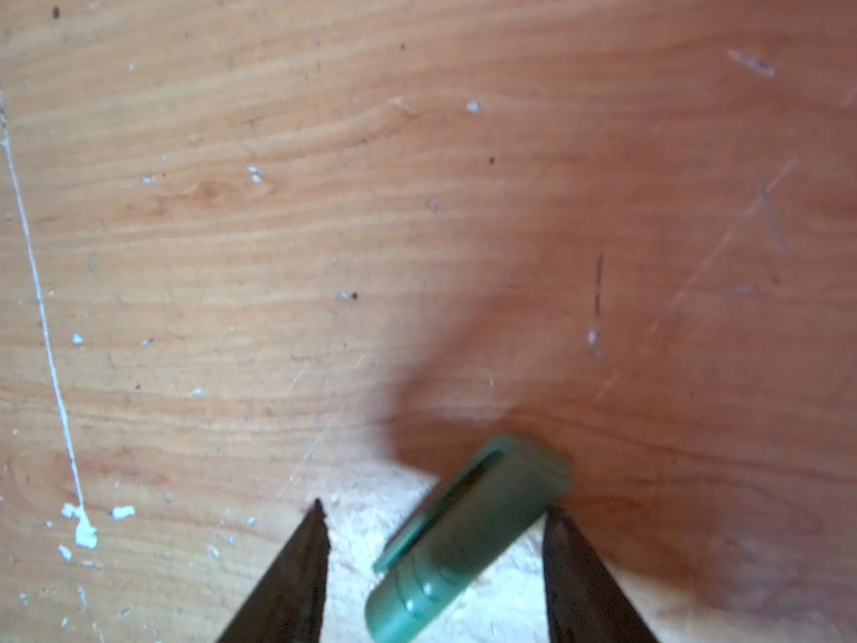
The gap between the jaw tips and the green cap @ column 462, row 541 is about 0.7 centimetres.
